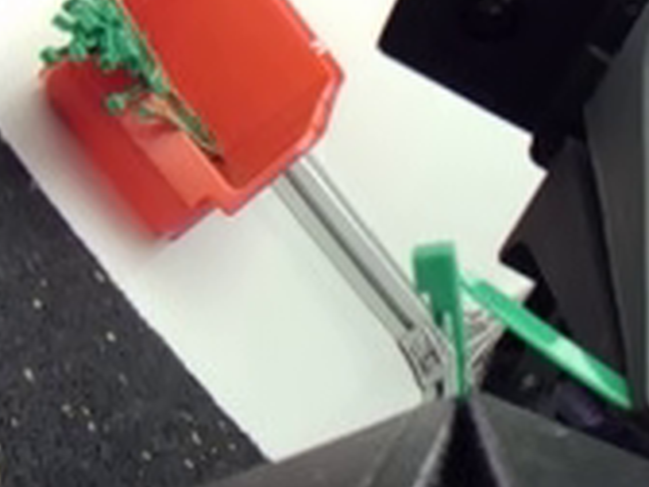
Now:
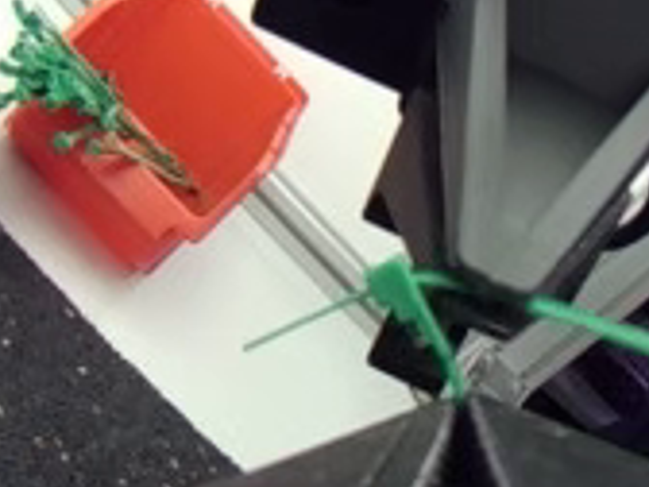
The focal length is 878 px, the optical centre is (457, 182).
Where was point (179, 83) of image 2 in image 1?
[216, 48]
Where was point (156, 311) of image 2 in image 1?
[180, 278]
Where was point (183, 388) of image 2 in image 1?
[203, 360]
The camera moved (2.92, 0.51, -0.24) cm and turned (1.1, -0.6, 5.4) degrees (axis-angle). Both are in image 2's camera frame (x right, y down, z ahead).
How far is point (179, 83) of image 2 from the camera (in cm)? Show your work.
Match in image 1: (216, 48)
Lens distortion: too large to triangulate
Estimated depth ≈ 66.2 cm
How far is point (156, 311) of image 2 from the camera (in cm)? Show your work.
Match in image 1: (180, 278)
Lens distortion: too large to triangulate
Estimated depth ≈ 51.8 cm
